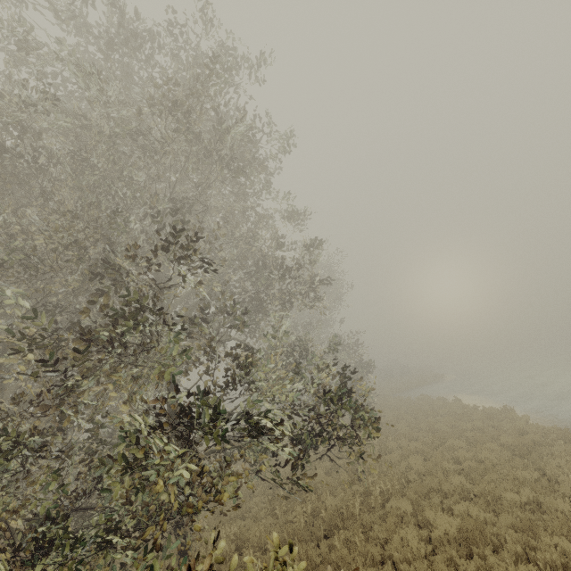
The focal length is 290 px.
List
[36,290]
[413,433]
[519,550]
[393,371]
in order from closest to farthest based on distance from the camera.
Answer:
[36,290], [519,550], [413,433], [393,371]

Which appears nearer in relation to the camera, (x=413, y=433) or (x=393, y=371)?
(x=413, y=433)

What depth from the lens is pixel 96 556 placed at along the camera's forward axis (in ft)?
16.2

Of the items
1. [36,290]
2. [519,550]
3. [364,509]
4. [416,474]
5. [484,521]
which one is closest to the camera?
[36,290]

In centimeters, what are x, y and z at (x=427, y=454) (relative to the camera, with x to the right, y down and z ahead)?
(619, 736, 1242)

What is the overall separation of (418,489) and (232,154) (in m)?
11.9

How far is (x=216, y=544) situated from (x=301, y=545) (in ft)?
11.2

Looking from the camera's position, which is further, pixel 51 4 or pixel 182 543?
pixel 182 543

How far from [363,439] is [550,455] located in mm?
8078

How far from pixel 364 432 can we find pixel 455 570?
10.3ft

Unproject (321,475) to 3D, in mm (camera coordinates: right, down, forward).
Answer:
(1533, 8041, 12109)

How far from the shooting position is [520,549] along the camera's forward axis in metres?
6.33

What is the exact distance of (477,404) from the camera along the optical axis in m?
21.0

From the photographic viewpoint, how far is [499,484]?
904 centimetres

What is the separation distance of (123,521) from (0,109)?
8.09m

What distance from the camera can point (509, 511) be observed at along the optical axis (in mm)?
7723

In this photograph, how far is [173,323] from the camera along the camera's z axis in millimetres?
4711

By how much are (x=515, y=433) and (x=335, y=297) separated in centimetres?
1428

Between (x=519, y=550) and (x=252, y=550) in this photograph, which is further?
(x=252, y=550)

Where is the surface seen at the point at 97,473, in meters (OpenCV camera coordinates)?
(-2.51, 2.51, 3.81)

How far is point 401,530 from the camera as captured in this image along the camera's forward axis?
7297mm
